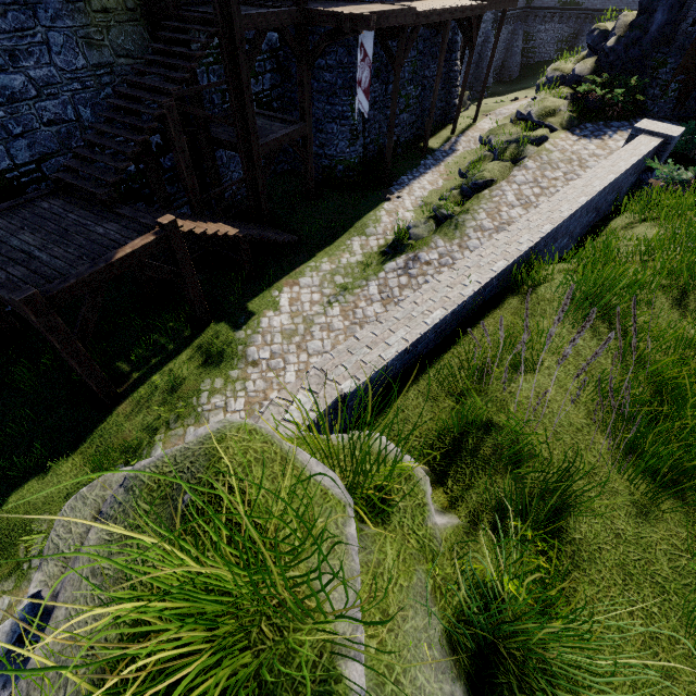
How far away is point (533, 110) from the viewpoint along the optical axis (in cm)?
1596

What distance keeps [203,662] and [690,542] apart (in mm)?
3214

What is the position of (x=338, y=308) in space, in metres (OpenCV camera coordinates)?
(-0.28, -1.21, 10.58)

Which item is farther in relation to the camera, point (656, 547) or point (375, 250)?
point (375, 250)

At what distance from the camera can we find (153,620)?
3.78 ft

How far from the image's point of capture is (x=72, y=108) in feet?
31.6

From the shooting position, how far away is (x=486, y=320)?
471cm

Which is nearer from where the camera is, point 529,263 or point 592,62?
point 529,263

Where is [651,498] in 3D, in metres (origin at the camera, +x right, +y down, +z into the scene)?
(2.31, 1.14, 2.64)

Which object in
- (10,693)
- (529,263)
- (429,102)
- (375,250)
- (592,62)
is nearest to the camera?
(10,693)

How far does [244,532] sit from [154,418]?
765 centimetres

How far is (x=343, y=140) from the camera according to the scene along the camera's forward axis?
15.2m

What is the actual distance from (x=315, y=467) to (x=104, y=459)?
7444mm

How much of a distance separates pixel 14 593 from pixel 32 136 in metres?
10.6

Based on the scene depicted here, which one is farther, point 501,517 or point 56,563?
point 501,517

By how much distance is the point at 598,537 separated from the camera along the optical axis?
2.48m

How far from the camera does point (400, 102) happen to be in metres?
17.9

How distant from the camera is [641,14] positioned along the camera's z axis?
52.0 feet

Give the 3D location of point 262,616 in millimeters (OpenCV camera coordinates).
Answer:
(-358, 1123, 1458)

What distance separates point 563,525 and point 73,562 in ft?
10.4

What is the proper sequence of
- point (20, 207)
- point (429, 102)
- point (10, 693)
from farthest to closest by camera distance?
point (429, 102) > point (20, 207) > point (10, 693)

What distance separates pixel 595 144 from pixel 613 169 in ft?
30.1

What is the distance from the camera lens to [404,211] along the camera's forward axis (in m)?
14.5
